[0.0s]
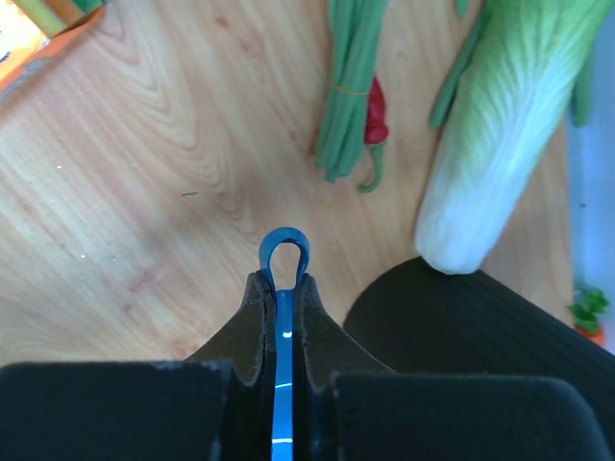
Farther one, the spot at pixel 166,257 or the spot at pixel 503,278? spot at pixel 503,278
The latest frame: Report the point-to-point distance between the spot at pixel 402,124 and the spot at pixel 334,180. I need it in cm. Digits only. 8.0
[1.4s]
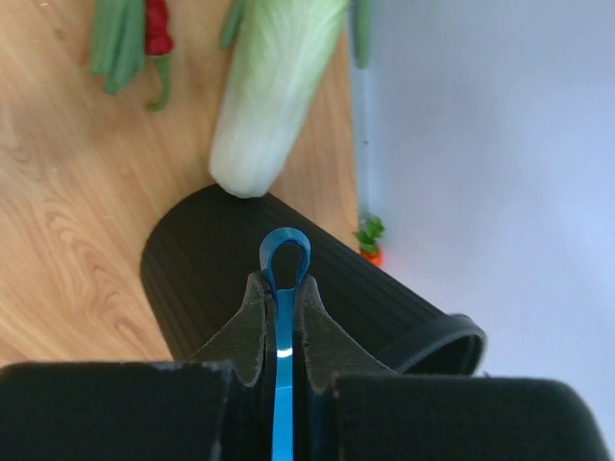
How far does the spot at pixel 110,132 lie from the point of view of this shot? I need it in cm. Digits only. 33.6
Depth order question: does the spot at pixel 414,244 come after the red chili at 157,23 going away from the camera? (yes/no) yes
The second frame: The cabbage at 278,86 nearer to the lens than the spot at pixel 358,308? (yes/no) no
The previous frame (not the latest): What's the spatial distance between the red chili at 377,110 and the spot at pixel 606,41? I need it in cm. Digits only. 22.7
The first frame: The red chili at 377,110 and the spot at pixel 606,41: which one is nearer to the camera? red chili at 377,110
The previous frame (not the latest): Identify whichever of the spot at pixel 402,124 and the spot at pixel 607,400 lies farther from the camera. spot at pixel 402,124
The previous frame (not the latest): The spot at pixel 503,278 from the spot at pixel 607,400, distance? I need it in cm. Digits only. 24.4
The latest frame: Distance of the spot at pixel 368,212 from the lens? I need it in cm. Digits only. 64.8
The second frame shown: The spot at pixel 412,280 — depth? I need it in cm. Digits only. 65.4
